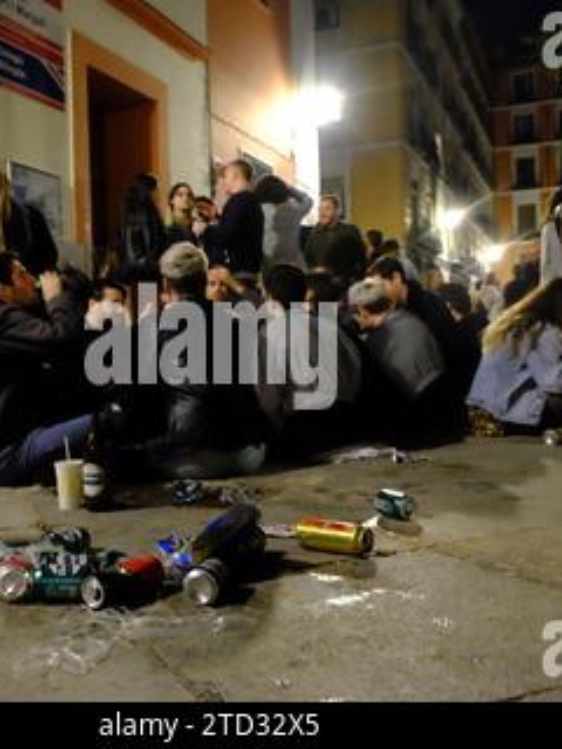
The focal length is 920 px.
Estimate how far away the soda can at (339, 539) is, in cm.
313.0
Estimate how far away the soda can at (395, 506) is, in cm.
358.0
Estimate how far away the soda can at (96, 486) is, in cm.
384.8
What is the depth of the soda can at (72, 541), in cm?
287.9
